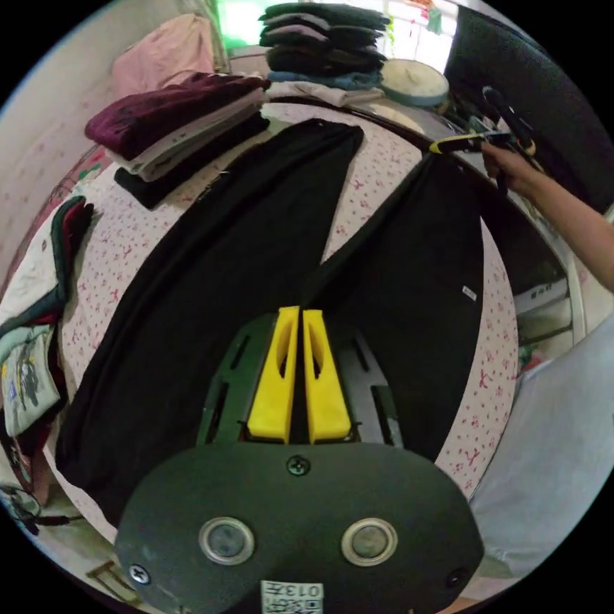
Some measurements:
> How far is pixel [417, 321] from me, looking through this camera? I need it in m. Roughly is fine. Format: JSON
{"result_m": 0.24}
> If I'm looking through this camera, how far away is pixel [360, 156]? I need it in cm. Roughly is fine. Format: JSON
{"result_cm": 34}
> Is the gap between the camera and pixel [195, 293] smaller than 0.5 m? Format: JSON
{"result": true}
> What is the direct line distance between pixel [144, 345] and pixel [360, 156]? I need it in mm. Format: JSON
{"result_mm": 509}
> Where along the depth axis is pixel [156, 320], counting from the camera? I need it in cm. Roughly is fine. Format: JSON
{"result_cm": 22}
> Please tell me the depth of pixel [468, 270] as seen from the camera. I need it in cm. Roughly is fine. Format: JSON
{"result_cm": 27}
